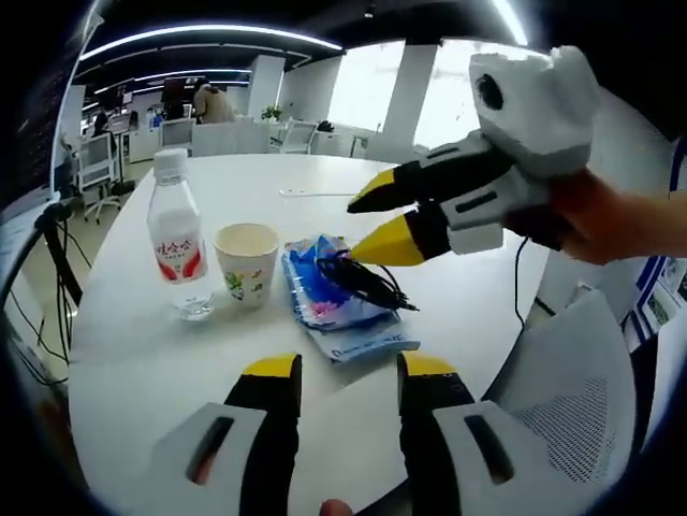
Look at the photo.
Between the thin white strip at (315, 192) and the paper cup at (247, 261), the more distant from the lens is the thin white strip.
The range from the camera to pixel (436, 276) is 38.9 cm.
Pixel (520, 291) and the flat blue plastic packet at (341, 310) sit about 44.4 cm from each other.
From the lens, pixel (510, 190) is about 9.8 cm away.
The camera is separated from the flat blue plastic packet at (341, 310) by 23.1 cm.
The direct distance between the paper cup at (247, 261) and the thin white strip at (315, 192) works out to 45.2 cm.
